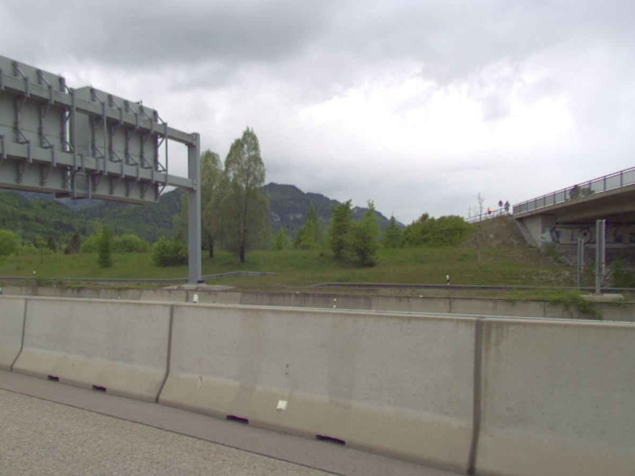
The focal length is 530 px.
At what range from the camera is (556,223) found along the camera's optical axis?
6172 centimetres

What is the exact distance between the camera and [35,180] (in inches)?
815

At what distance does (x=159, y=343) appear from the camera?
20.1 feet

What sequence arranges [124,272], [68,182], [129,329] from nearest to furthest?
1. [129,329]
2. [68,182]
3. [124,272]

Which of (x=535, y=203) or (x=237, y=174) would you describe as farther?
(x=535, y=203)

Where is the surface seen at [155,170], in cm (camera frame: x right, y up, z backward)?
(-867, 353, -2776)

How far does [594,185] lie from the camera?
159ft

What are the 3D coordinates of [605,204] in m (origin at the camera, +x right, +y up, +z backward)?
(24.58, 2.70, -50.57)

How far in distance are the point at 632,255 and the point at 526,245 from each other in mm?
9947

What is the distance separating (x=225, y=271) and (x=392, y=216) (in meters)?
23.6

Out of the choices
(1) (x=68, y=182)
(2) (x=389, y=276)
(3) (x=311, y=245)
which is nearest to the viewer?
(1) (x=68, y=182)

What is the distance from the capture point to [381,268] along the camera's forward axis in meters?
58.5

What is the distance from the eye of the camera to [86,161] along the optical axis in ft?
73.6

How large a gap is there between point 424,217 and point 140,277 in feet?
120

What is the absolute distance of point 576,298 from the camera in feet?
73.0

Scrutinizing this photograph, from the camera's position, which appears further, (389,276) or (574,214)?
(574,214)

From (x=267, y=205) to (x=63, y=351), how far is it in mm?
51166

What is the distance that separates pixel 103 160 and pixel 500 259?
45.4 m

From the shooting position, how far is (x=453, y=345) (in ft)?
14.4

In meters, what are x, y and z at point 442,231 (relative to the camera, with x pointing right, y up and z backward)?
(14.61, 0.72, -66.47)

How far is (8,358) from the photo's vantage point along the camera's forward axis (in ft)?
25.9

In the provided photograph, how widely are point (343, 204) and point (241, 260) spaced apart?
12894 mm

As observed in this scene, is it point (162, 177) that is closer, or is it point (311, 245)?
point (162, 177)
